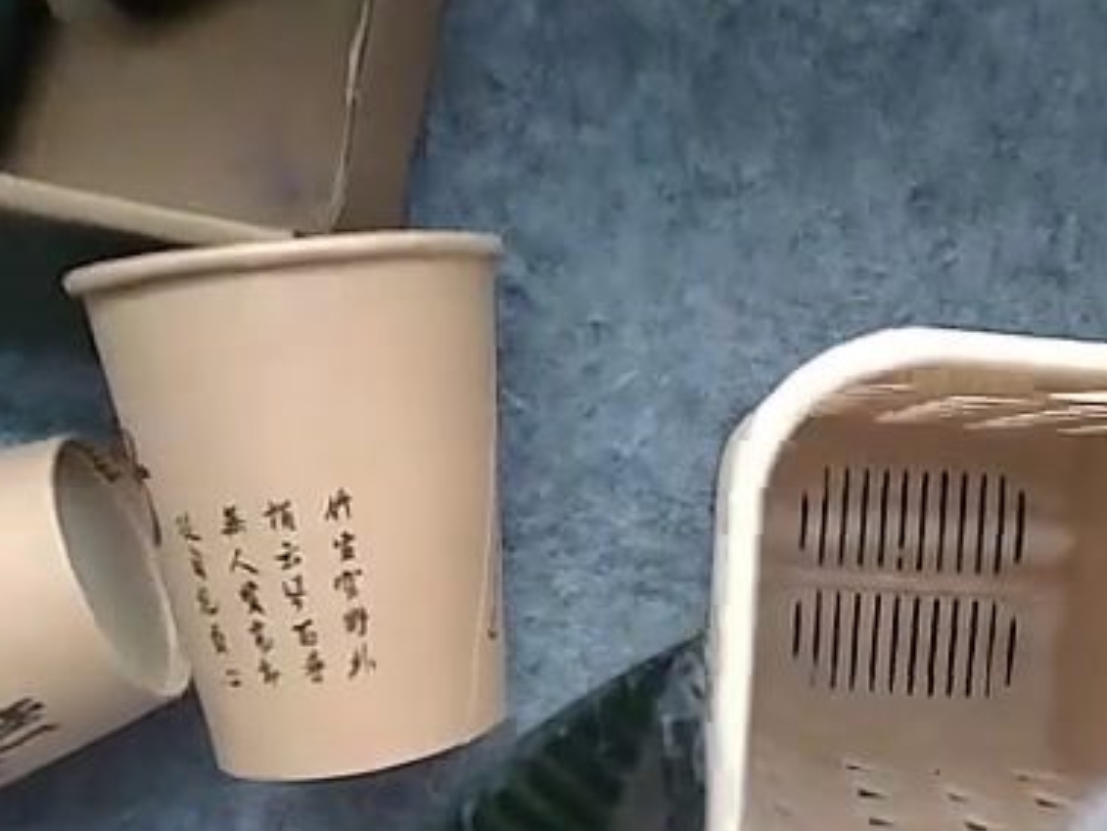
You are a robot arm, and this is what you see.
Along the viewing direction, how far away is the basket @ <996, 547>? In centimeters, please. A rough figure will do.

27 cm

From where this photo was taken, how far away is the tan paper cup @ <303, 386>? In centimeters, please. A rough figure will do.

21 cm

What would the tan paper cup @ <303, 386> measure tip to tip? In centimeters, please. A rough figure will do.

9 cm

